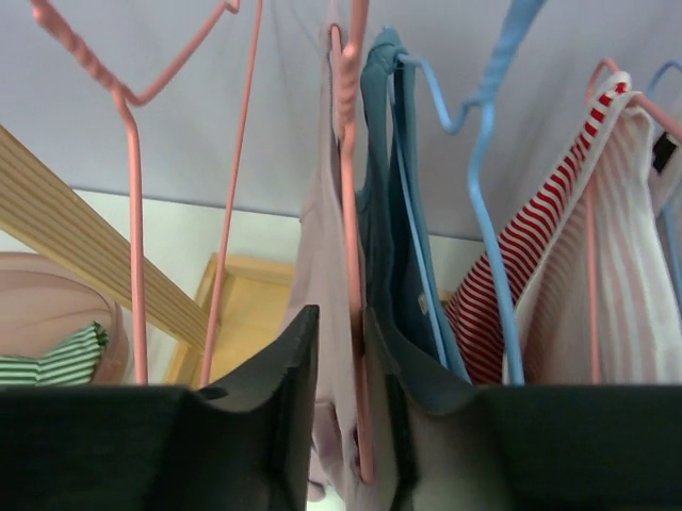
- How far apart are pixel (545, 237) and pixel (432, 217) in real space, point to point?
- ~30.7 cm
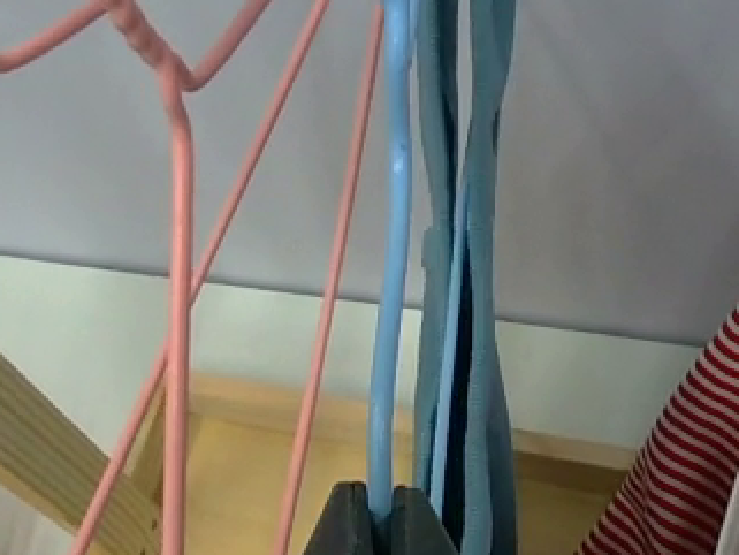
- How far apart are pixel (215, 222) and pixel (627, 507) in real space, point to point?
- ~35.2 cm
